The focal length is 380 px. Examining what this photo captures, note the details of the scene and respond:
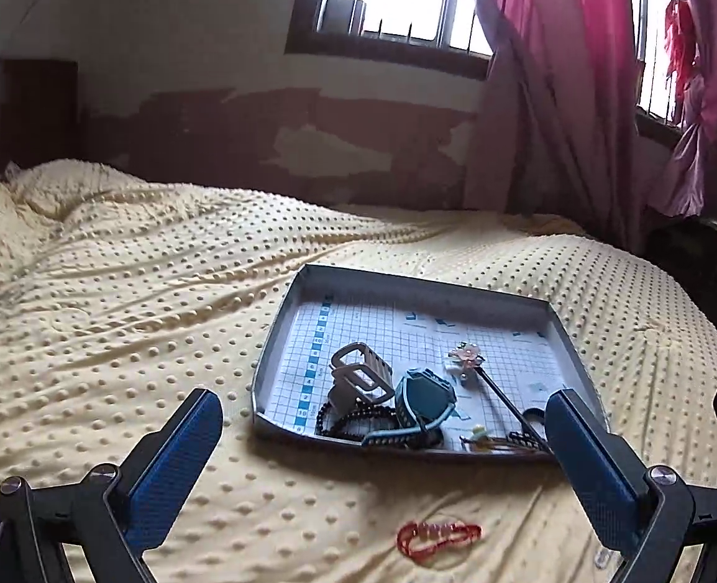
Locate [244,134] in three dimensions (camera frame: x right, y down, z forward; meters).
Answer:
(-0.377, -0.507, 1.132)

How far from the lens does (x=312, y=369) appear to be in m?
0.38

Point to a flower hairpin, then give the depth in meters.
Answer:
(468, 357), 0.402 meters

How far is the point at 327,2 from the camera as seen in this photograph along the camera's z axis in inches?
39.00

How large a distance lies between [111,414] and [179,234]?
355 mm

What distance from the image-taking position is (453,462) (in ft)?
0.98

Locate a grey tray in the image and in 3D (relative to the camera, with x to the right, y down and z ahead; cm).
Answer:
(279,344), at (-8.3, 5.5, 38.9)

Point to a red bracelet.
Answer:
[438, 534]

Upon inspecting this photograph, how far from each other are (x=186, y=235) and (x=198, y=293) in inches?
6.71

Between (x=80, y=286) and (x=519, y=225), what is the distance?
40.66 inches

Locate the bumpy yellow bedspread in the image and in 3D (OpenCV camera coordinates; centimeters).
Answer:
[68, 331], at (-31.3, 4.4, 32.1)

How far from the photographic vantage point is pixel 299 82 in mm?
1057

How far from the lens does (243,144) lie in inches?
45.16

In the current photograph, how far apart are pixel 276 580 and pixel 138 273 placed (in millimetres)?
408

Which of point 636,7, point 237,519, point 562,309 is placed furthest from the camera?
point 636,7

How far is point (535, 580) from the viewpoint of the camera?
195mm

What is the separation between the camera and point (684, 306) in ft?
1.78

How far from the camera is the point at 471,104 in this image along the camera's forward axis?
3.436 feet

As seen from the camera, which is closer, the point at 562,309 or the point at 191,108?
the point at 562,309

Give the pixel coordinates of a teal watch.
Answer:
[425, 399]

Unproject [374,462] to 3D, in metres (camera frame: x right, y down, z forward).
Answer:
(0.012, 0.142, 0.296)

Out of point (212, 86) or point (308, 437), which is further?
point (212, 86)
